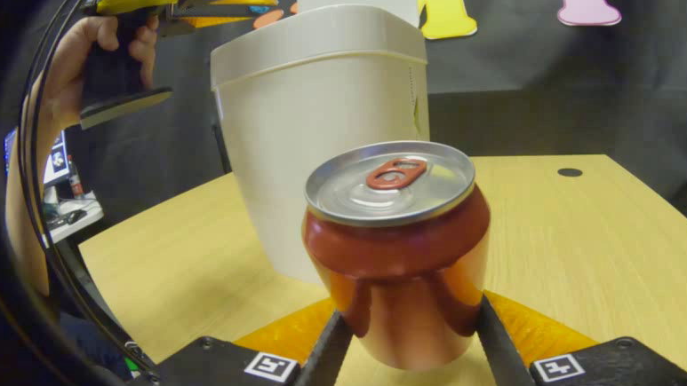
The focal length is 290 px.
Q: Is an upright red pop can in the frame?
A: Yes
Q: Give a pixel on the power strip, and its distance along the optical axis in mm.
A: I don't see the power strip anywhere in the frame.
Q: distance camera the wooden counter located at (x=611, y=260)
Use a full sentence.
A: The distance between the lens and the wooden counter located at (x=611, y=260) is 195 mm.
